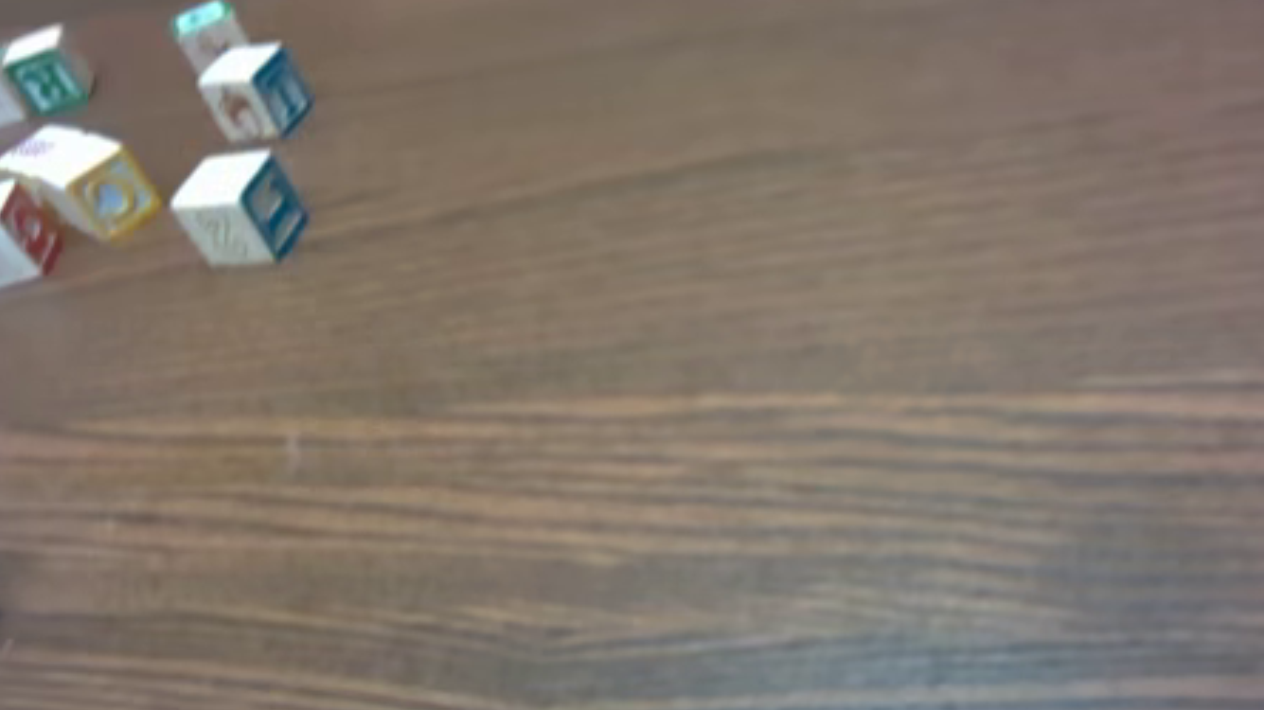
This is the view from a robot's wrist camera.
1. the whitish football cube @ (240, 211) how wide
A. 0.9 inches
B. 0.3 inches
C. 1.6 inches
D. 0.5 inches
C. 1.6 inches
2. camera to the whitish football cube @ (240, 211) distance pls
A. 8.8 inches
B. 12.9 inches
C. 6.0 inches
B. 12.9 inches
